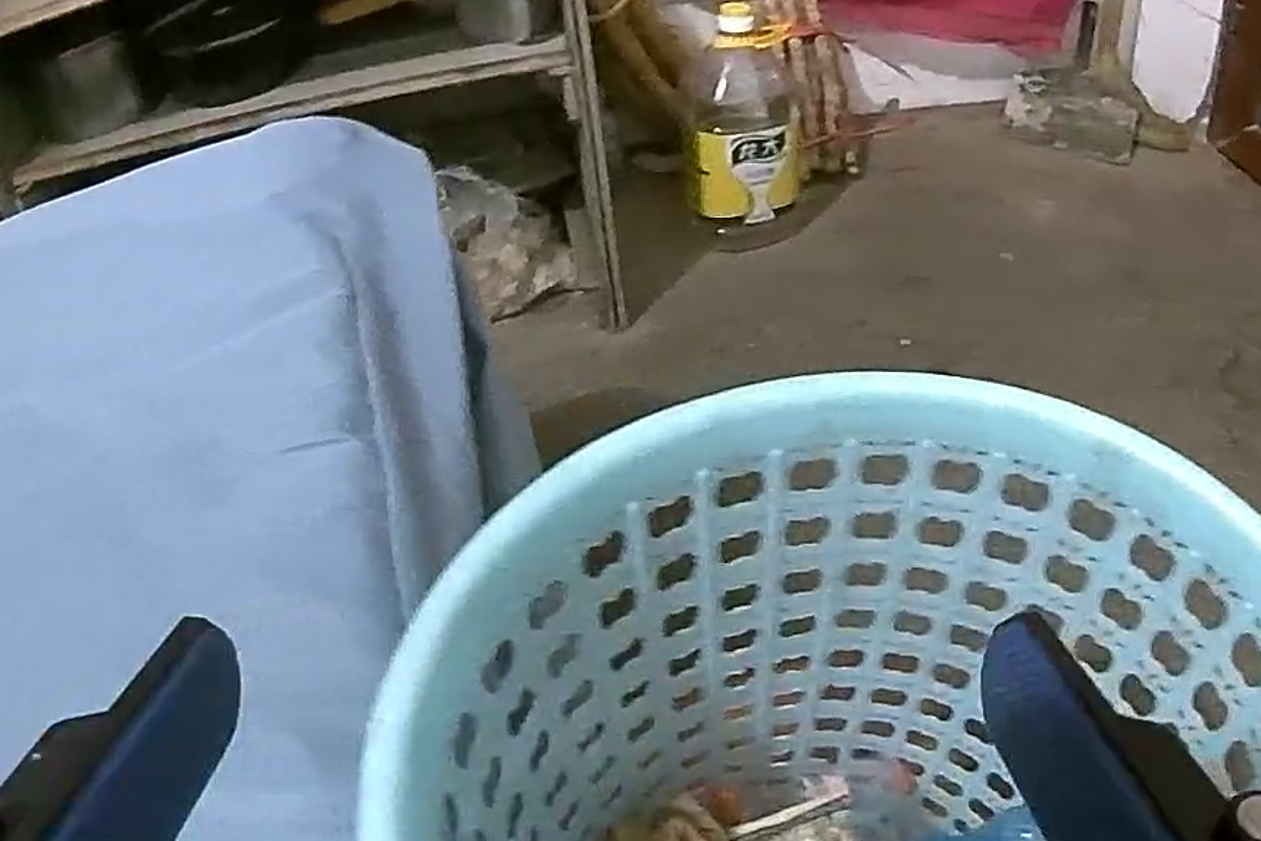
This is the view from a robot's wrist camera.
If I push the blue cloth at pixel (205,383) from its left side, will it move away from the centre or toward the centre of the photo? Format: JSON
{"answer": "toward the centre"}
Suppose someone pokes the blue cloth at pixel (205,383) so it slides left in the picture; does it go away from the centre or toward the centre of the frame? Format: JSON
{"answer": "away from the centre"}
